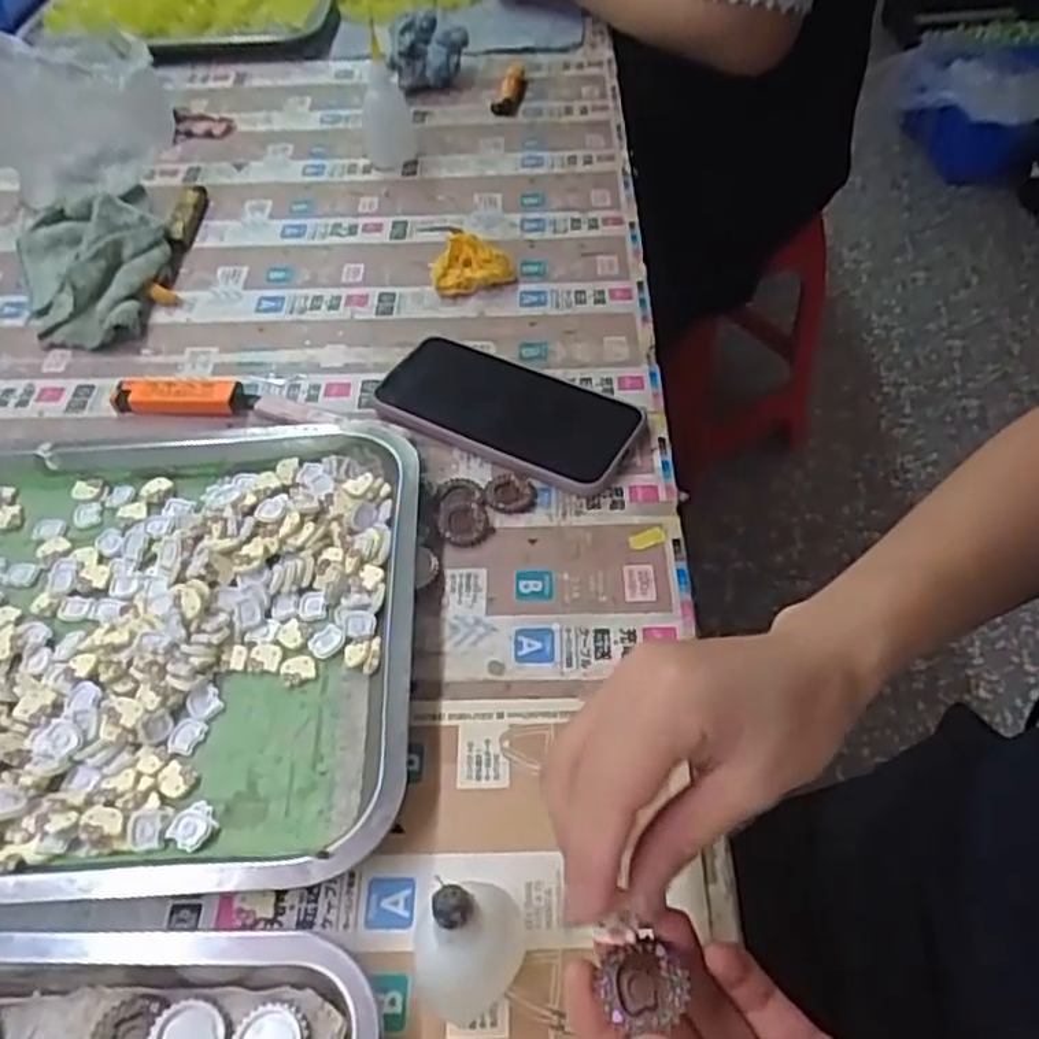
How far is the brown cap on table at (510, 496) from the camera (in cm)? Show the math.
Edge pixels: (483, 493), (537, 493)
Physical span across the line of sight ≈ 3.0 cm
Span in the image = 537 - 483 = 54 px
Focal length ≈ 840 px
Distance from the camera = focal length · physical span / span in the image = 840 · 3.0 / 54 = 46.7 cm
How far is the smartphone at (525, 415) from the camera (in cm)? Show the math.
Edge pixels: (389, 372), (626, 457)
Physical span across the line of sight ≈ 15.3 cm
Span in the image = √((626 - 389)² + (457 - 372)²) = 252 px
Distance from the camera = focal length · physical span / span in the image = 840 · 15.3 / 252 = 51.0 cm
